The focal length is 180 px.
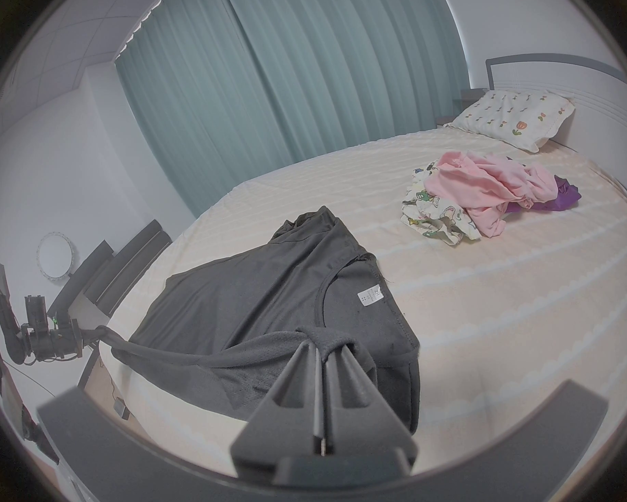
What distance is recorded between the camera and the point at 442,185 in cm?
27.2

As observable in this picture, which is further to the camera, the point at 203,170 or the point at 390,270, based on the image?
the point at 203,170

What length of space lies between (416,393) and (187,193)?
272.1cm

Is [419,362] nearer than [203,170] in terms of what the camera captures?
Yes

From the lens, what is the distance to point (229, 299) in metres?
0.318

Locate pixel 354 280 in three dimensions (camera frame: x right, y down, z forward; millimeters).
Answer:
(61, 43, 256)

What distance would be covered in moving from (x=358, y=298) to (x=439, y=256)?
0.139 meters

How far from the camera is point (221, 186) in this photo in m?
1.863

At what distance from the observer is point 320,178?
0.702 metres

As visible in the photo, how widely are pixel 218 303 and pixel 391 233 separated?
0.357 m

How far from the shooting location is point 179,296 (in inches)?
15.44

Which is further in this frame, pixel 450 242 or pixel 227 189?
pixel 227 189

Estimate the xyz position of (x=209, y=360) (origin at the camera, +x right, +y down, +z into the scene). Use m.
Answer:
(-0.148, 0.156, 0.208)

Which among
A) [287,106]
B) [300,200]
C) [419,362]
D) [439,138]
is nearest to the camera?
[419,362]

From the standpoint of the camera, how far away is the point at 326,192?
56.7 cm

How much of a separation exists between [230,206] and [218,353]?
2.842 feet

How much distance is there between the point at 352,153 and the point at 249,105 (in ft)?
3.612

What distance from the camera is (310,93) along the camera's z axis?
3.581 feet

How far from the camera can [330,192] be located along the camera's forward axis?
550mm

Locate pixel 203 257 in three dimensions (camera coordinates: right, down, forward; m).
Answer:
(-0.364, 0.022, 0.530)

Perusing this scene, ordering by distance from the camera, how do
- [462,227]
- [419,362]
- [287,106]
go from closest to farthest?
[419,362]
[462,227]
[287,106]

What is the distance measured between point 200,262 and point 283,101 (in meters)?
1.409

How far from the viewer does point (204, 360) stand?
21.0cm
